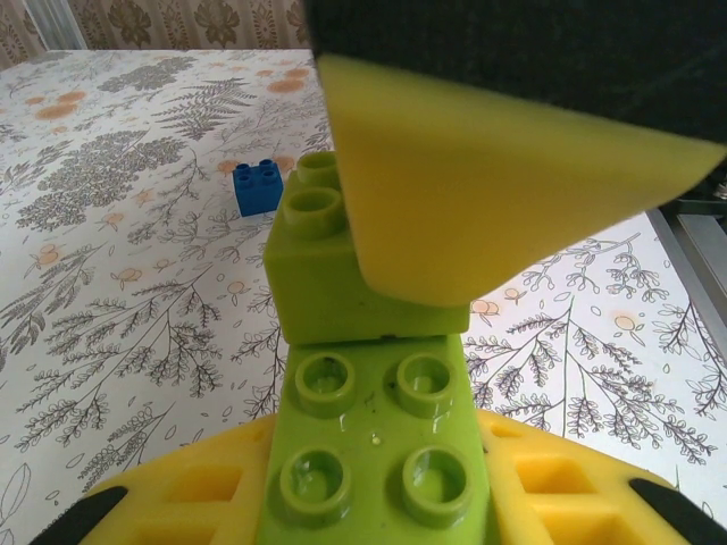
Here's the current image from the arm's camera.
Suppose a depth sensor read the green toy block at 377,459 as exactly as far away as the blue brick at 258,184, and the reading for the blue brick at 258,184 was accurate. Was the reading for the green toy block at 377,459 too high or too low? Too high.
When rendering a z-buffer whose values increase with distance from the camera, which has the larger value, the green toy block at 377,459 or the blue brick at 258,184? The blue brick.
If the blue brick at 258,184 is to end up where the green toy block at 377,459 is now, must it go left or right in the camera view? Right.
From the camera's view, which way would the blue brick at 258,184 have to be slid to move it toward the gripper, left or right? Right.
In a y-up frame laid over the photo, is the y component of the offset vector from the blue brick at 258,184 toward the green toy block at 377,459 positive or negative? Negative.
